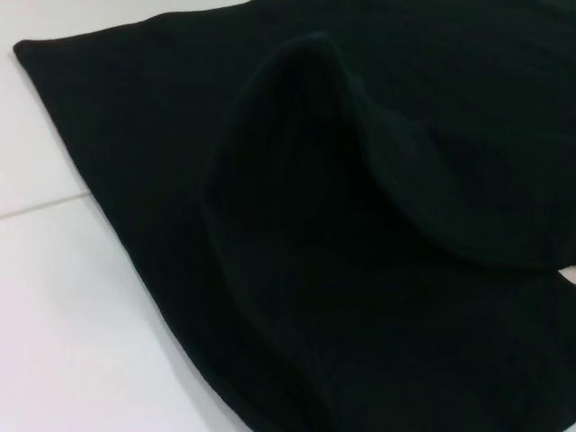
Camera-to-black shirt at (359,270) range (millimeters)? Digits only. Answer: 264
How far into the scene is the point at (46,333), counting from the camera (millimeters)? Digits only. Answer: 241
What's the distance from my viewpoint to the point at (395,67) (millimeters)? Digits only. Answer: 444
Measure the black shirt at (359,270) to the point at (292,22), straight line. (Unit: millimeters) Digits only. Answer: 293
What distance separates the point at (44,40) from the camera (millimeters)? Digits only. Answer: 424
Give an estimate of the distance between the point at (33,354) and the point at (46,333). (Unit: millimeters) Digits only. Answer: 11
